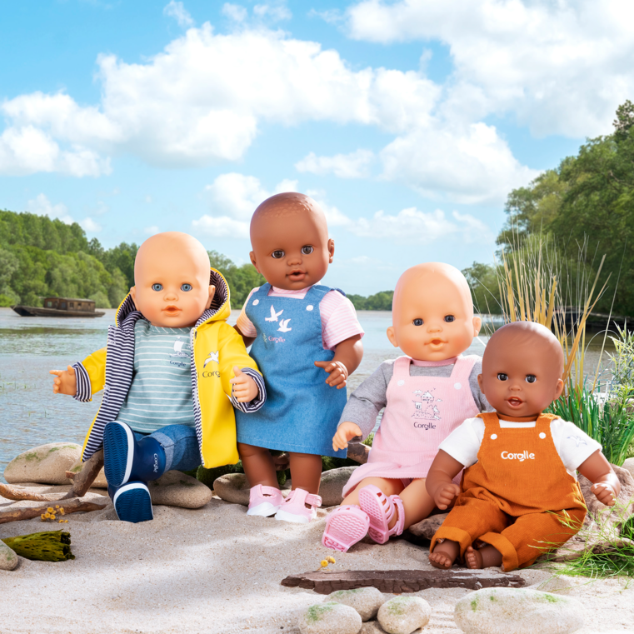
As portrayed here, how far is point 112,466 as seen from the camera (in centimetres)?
288

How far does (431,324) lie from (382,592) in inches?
51.5

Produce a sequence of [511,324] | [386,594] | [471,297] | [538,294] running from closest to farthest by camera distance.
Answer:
1. [386,594]
2. [511,324]
3. [471,297]
4. [538,294]

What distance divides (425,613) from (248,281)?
51.1 ft

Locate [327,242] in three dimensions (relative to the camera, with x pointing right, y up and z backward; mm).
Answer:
(57, 391, -3322)

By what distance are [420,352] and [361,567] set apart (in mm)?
1066

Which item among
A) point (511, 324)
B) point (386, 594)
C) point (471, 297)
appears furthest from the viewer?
point (471, 297)

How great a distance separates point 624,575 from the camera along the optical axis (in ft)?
7.57

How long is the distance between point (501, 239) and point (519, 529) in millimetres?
4126

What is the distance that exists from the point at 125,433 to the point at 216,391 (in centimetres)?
52

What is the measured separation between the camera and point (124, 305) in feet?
11.4

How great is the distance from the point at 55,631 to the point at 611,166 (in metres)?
28.0

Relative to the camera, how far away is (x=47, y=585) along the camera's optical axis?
207cm

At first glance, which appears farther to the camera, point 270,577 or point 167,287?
point 167,287

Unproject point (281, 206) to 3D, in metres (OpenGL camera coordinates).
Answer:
(-0.18, 0.56, -3.19)

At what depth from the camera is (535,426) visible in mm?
2596

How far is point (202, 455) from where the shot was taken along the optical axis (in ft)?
10.3

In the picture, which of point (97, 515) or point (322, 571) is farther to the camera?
point (97, 515)

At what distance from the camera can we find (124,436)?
287 centimetres

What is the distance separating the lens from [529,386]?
2.54 metres

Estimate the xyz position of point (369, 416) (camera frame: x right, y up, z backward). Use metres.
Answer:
(0.26, -0.49, -3.08)

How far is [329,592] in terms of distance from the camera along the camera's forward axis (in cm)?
207

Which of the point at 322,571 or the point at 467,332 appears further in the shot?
the point at 467,332
